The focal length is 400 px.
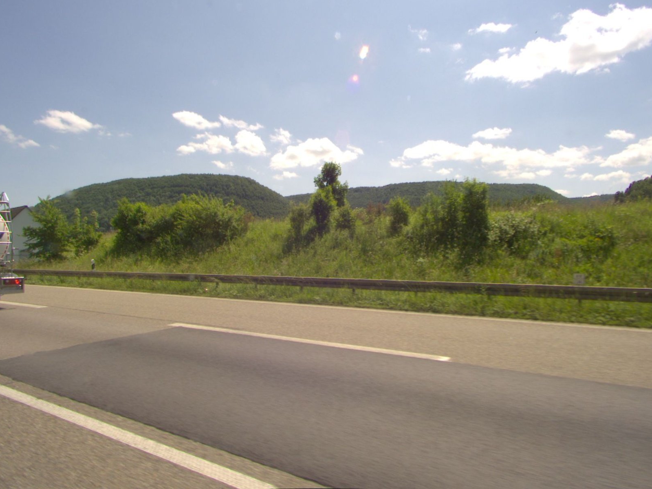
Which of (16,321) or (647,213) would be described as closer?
(16,321)

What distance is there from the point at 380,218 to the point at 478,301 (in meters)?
7.78

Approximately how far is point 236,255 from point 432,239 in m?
9.74

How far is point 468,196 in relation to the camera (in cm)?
1556

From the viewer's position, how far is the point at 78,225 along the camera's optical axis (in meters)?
33.3

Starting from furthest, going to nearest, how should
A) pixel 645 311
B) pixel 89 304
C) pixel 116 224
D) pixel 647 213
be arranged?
pixel 116 224 → pixel 647 213 → pixel 89 304 → pixel 645 311

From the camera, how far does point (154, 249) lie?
24.5m

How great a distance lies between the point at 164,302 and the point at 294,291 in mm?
4309

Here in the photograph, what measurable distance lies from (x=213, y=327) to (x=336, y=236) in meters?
11.1

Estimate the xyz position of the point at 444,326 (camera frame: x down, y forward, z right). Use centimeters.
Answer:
(171, 877, 257)

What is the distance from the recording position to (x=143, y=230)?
26.8 meters

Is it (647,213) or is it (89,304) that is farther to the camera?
(647,213)

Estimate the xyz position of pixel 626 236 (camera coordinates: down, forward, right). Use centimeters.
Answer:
(-24, 1321, 970)

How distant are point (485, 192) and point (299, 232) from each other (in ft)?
29.4

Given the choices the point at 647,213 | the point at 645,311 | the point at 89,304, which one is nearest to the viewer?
the point at 645,311

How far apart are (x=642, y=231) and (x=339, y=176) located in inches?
781

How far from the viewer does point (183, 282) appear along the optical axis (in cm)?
1617

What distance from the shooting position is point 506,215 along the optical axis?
15681mm

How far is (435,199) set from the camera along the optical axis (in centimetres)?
1669

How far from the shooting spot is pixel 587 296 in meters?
9.46

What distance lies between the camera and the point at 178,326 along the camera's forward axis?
8.58m

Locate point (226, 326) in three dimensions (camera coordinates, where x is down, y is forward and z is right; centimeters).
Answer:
(171, 859, -216)

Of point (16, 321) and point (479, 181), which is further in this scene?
point (479, 181)
